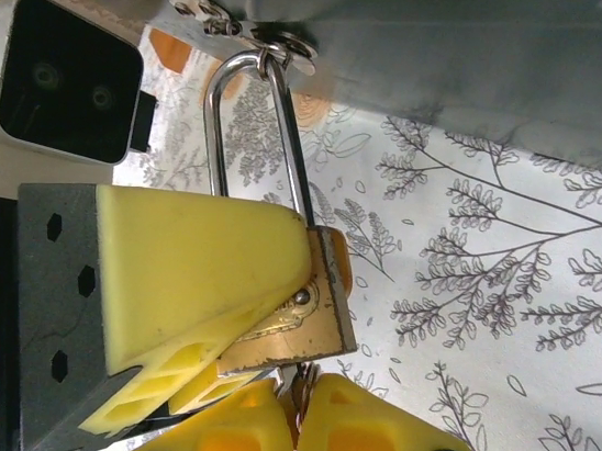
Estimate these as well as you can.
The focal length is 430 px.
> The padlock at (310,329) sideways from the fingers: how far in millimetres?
right: 3 millimeters
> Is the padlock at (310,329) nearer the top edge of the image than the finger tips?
yes
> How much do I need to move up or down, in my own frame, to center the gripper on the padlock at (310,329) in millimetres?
up: 22 millimeters
